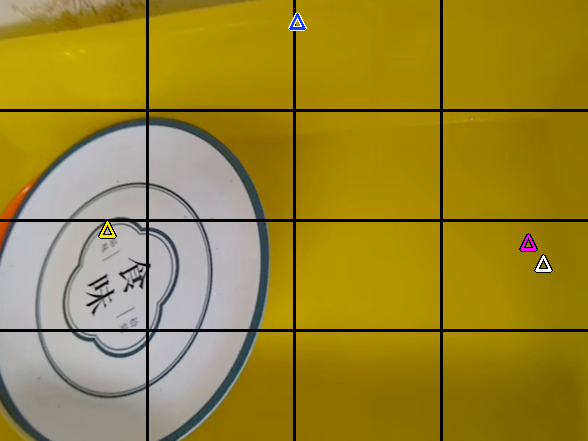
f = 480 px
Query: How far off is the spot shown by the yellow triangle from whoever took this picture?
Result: 0.275 m
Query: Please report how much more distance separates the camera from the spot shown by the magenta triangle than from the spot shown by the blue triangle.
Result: 0.050 m
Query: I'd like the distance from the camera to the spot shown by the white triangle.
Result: 0.274 m
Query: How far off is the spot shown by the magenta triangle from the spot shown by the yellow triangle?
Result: 0.229 m
